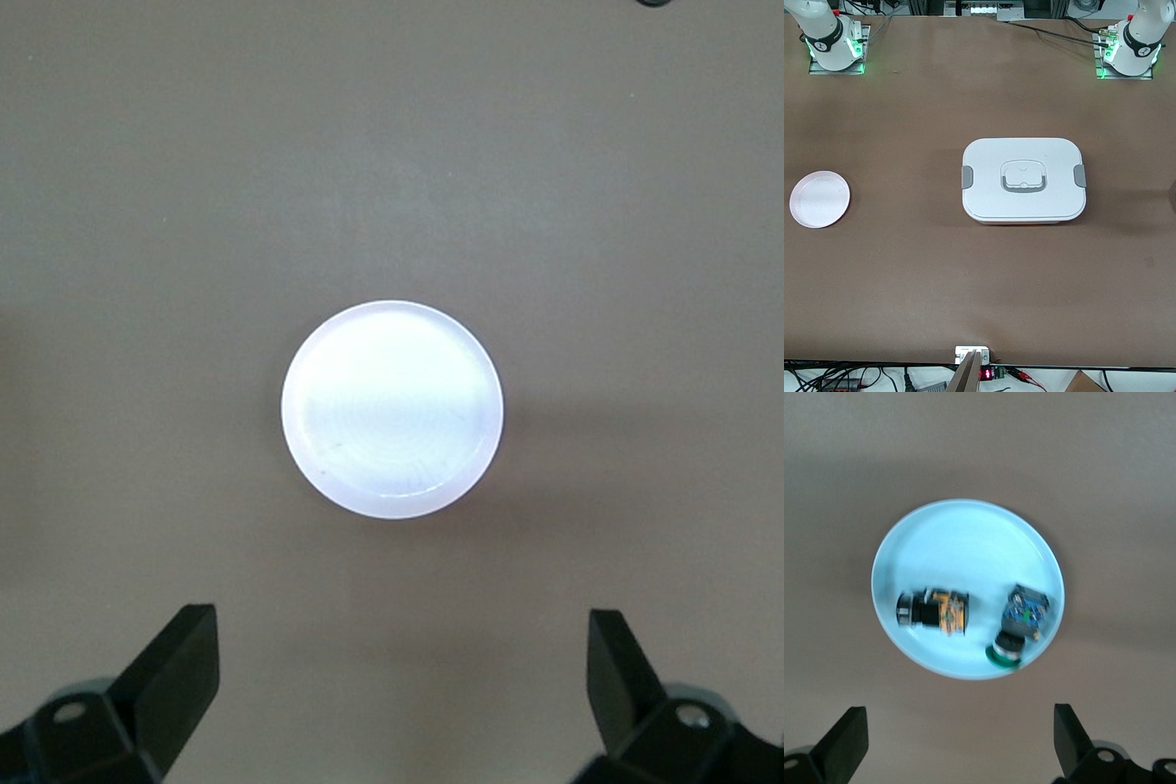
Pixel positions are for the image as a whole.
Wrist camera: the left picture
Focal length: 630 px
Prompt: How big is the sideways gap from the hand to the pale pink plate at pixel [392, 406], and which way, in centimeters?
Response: 3.5 centimeters to the left

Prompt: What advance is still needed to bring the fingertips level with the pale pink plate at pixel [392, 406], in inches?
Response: ~15.0 inches

